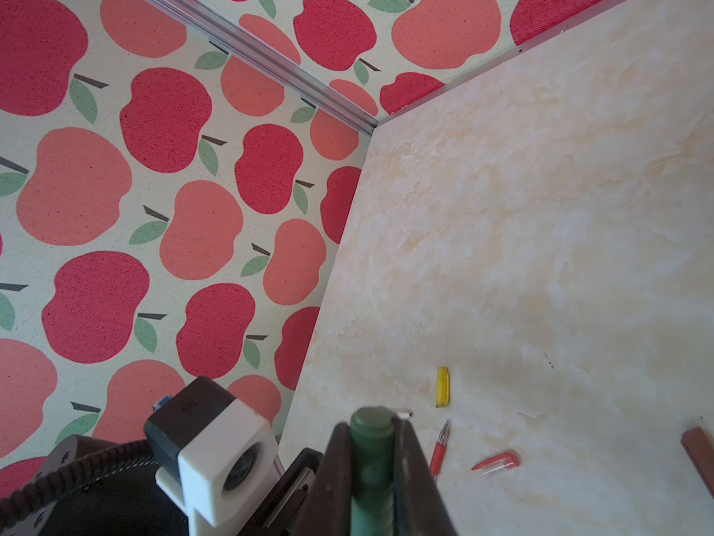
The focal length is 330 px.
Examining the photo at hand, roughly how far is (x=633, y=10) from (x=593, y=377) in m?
0.344

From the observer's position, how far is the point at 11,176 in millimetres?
539

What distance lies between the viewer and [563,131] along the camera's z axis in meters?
0.349

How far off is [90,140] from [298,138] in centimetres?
37.7

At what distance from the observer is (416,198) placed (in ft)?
1.792

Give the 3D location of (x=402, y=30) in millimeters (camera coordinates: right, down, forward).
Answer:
(75, -362, 525)

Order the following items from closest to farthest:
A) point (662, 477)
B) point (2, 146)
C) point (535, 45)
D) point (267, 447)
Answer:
point (267, 447)
point (662, 477)
point (535, 45)
point (2, 146)

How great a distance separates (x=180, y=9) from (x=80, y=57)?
0.610ft

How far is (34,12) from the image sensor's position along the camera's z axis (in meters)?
0.532

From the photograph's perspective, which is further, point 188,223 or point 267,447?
point 188,223

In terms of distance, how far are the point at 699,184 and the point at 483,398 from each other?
248 millimetres

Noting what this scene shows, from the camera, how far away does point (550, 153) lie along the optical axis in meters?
0.355

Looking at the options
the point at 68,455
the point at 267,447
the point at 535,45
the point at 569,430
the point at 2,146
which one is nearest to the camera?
the point at 267,447

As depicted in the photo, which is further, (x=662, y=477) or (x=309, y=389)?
(x=309, y=389)

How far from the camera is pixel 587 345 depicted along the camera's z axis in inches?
10.91

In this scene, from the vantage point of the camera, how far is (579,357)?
0.917ft

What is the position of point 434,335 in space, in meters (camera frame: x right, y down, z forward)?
(0.101, 0.080, 0.430)

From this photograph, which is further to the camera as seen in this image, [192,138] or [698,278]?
[192,138]

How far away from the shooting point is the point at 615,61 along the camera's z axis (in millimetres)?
320

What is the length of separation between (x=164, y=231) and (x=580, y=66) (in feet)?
2.290

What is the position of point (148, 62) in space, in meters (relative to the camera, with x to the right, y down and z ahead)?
(-0.384, -0.354, 0.610)

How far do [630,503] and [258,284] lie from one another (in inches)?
26.07

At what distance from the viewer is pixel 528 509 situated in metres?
0.284
